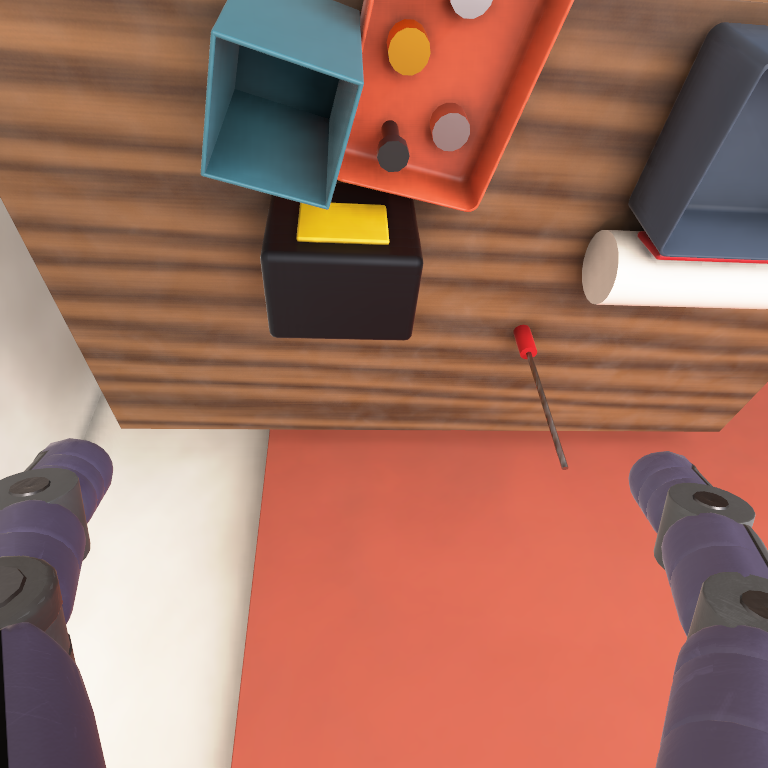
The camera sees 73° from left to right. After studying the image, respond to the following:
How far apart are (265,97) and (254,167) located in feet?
0.397

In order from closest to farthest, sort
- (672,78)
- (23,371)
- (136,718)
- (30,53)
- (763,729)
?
(763,729) < (30,53) < (672,78) < (136,718) < (23,371)

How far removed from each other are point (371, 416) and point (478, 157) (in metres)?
0.433

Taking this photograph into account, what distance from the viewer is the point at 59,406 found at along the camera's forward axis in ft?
3.004

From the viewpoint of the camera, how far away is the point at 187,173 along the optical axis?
0.507 m

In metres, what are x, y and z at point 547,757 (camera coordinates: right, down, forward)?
(0.198, 0.451, 0.628)

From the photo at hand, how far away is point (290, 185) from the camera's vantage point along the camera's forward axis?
37.9 cm

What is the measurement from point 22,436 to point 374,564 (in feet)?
1.904

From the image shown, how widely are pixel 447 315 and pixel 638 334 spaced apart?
270 mm

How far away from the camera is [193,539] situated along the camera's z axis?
35.13 inches

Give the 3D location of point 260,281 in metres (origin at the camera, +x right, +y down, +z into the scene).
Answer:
(-0.145, -0.120, 0.610)

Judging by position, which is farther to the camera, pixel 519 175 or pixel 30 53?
pixel 519 175

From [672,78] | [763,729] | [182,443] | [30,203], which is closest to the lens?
[763,729]

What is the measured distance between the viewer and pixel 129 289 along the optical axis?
610 millimetres

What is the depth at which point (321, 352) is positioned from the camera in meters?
0.705

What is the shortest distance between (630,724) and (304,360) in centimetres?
62.9

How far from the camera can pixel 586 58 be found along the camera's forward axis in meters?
0.447

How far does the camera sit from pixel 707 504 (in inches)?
4.26

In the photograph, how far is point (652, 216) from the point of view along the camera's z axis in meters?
0.506

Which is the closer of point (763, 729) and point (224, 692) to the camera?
point (763, 729)

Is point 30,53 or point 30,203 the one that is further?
point 30,203

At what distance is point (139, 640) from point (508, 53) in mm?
888

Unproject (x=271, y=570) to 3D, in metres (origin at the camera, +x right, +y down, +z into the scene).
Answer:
(-0.162, 0.269, 0.749)
